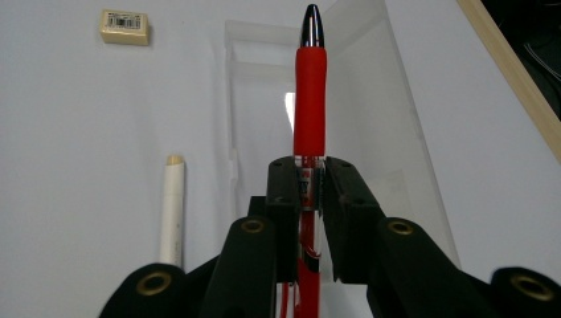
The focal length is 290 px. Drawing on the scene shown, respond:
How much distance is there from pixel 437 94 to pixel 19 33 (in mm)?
367

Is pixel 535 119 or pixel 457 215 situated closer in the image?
pixel 457 215

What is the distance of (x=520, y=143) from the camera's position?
1.002 feet

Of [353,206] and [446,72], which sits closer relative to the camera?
[353,206]

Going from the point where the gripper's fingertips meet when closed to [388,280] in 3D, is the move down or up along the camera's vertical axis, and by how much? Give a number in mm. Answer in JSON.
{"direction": "down", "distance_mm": 18}

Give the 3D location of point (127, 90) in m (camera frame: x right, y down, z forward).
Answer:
(-0.115, -0.051, 0.216)

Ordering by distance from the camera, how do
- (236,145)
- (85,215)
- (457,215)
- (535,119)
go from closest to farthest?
(85,215) → (236,145) → (457,215) → (535,119)

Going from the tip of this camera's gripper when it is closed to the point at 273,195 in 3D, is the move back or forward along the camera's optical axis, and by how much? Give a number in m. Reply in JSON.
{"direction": "back", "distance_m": 0.037}

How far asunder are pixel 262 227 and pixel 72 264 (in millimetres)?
166

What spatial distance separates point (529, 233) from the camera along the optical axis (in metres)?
0.27

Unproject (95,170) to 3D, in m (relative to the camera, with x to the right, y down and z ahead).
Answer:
(-0.123, 0.008, 0.192)

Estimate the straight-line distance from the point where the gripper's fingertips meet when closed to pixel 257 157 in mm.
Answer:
115

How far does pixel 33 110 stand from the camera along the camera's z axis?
0.20 metres

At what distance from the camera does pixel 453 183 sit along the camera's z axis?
10.40 inches

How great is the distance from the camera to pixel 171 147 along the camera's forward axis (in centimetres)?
21.0

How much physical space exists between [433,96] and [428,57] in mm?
51

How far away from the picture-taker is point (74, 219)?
0.587 ft

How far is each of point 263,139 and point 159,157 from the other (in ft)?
0.26

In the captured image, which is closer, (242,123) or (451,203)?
(242,123)

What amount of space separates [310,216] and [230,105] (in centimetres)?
16.5

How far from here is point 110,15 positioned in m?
0.22

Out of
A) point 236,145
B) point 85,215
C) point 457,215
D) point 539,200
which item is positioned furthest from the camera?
point 539,200

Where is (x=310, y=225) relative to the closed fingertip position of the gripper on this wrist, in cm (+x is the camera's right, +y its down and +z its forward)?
(0.0, 1.4, -2.4)

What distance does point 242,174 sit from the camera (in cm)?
21.7

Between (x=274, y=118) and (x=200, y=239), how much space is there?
11.1 cm

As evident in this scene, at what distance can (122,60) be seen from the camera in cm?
22.4

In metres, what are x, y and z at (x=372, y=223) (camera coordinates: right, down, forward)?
(0.022, 0.015, 0.069)
